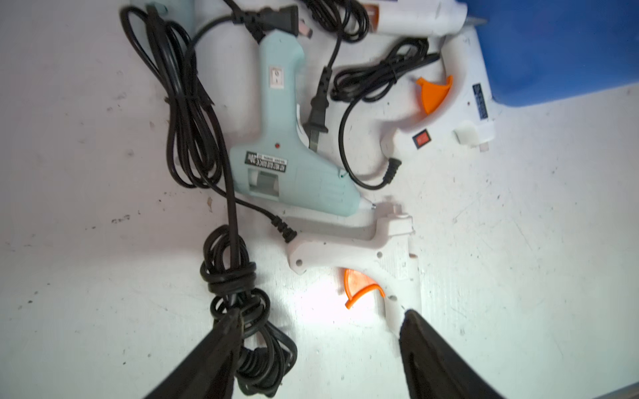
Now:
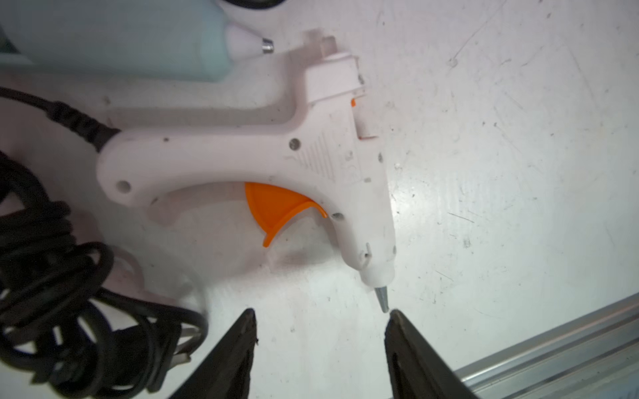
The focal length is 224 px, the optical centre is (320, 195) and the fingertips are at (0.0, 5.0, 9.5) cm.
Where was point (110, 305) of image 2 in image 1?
[266, 330]
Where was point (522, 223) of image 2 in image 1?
[497, 323]
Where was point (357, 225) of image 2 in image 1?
[403, 305]
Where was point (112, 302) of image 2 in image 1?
[267, 327]
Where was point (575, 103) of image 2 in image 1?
[522, 252]
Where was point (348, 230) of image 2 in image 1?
[397, 308]
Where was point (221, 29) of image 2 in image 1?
[358, 199]
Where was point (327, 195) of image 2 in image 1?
[390, 284]
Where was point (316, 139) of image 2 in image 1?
[389, 254]
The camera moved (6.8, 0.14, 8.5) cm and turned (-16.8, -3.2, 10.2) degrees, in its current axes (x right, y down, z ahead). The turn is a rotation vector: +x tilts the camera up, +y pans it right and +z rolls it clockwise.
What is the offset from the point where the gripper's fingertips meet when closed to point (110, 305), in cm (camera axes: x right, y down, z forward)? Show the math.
Match in image 1: (266, 330)
Lens distortion: small
Without the rotation = (266, 330) rotated by (16.8, 3.2, -10.2) degrees = (301, 257)
Parallax in x = 301 - 110 = 191 px
Pixels from centre = 301 - 320 = -19 px
Depth = (focal length · move right - pixels from centre · move ahead) / parallax = (224 · 6.8 - (-19) · 8.5) / 191 = (1523.2 - (-161.5)) / 191 = 1684.7 / 191 = 8.8 cm
Right of the camera ≈ -8.3 cm
Down from the camera ≈ 4.1 cm
From the fingertips = (right, down, depth) - fingertips = (-8.3, 4.1, 8.8) - (0.0, 5.0, 9.5) = (-8.3, -0.9, -0.7) cm
Between the fingers? no
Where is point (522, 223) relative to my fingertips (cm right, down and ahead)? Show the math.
Match in image 1: (497, 323)
Lens distortion: small
Without the rotation = (497, 323) rotated by (16.8, 3.2, -10.2) degrees = (513, 219)
Parallax in x = 513 - 522 = -9 px, too small to triangulate
Estimated depth ≈ 14.6 cm
Right of the camera = (x - centre x) · depth / focal length = (522 - 320) · 14.6 / 224 = 13.2 cm
Down from the camera = (y - centre y) · depth / focal length = (223 - 195) · 14.6 / 224 = 1.8 cm
From the fingertips = (right, down, depth) - fingertips = (13.2, 1.8, 14.6) - (0.0, 5.0, 9.5) = (13.2, -3.2, 5.1) cm
Between the fingers? no
